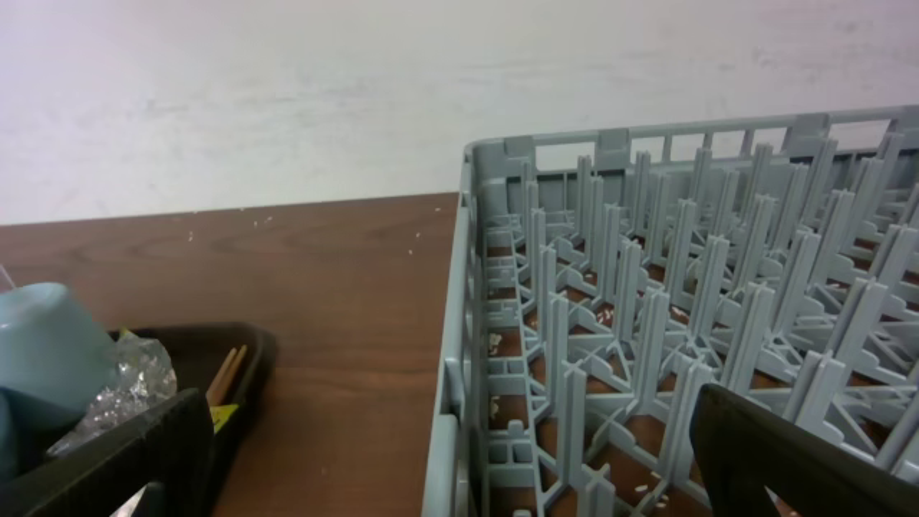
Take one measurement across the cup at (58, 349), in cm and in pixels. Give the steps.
Physical size ~ 9.5 cm
Endpoints: (58, 285), (58, 427)
Size in pixels = 427 - 285 = 142 px
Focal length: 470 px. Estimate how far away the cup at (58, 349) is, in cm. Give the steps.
Depth = focal length * physical size / size in pixels = 470 * 9.5 / 142 = 31.4 cm
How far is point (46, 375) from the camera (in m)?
0.295
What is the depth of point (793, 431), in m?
0.070
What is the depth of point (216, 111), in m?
0.584
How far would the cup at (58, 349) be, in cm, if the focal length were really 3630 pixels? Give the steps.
Depth = focal length * physical size / size in pixels = 3630 * 9.5 / 142 = 242.9 cm
